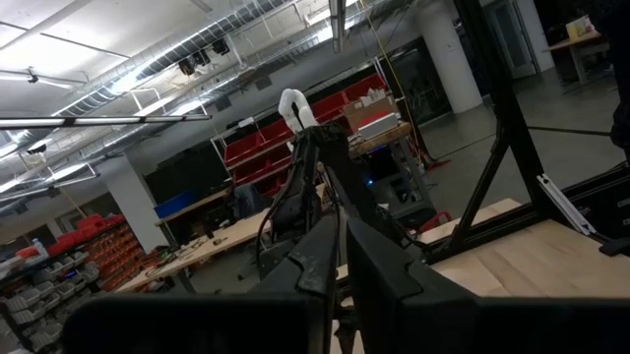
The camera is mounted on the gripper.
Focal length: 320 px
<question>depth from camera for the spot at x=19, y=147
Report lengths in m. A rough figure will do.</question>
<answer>Approx. 3.98 m</answer>
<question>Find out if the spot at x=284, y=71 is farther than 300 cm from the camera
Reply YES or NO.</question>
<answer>YES</answer>
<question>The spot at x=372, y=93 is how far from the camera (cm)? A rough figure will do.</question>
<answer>Approx. 309 cm</answer>
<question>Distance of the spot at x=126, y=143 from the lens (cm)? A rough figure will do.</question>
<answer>Approx. 499 cm</answer>
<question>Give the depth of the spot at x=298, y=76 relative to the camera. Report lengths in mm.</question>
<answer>Approx. 5123 mm</answer>
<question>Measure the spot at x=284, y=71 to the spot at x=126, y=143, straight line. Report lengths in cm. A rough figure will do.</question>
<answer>Approx. 275 cm</answer>
